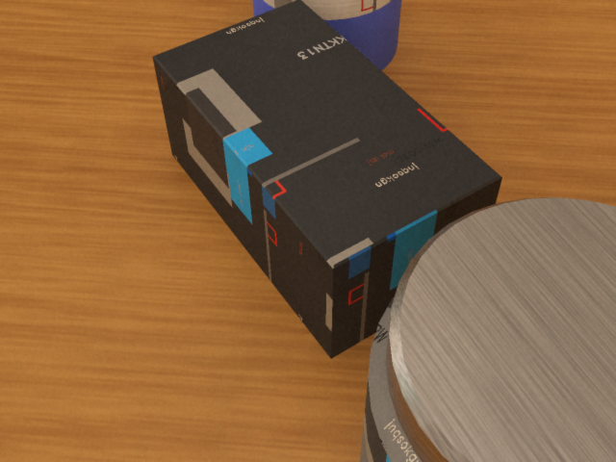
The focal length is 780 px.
Input: How much distance separates the camera from the box at x=316, y=164? In metres, please. Number only.
Output: 0.279
Input: From where this photo was taken, how far away is the spot at x=383, y=336? In metres, please. Number only.
Output: 0.178
Input: How far back from the lens is the spot at x=433, y=252? In metres, please. Number only.
Output: 0.171
Input: Estimate the distance between the camera and the spot at x=329, y=12. In metres, please. Number only.
Output: 0.361
Input: Say the depth of the spot at x=185, y=125. In metres, please. Number only.
Output: 0.324
Input: Please tell me the depth of the spot at x=333, y=145 as seen from the camera. In metres, please. Number only.
Output: 0.285
Input: Measure how far the box at x=316, y=164 and the spot at x=329, y=12 are from each other. In metres, please. Number only.
Output: 0.113
